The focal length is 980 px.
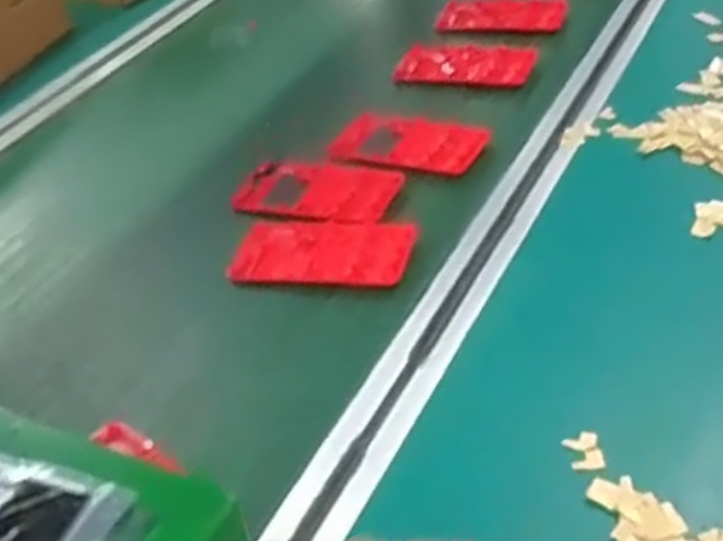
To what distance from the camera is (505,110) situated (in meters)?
0.793

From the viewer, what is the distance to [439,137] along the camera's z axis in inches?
30.04

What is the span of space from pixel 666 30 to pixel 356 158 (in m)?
0.342

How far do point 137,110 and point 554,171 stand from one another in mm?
377

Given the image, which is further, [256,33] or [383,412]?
[256,33]

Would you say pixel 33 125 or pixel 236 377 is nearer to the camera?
pixel 236 377

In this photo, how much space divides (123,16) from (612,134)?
0.531 metres

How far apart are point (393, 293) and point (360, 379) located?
0.064 metres

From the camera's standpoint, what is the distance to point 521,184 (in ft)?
2.340

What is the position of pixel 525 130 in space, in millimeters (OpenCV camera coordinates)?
(130, -111, 765)

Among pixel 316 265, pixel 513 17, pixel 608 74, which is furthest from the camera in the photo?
pixel 513 17

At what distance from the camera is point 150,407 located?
60.4 cm

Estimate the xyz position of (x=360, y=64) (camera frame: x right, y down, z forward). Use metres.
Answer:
(-0.001, -0.188, 0.889)

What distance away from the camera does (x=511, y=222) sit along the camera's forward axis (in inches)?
26.69

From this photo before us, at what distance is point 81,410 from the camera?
59.6 cm

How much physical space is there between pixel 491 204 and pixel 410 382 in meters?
0.168

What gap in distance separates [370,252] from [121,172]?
261mm

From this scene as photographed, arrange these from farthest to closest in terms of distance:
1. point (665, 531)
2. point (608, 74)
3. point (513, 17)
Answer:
point (513, 17), point (608, 74), point (665, 531)

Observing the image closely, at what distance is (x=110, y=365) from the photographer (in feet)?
2.045

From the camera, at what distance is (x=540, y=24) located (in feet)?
2.967

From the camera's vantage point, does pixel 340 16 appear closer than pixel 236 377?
No

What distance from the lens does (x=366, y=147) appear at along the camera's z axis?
0.764 metres

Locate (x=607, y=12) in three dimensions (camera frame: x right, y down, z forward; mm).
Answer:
(234, -247, 911)
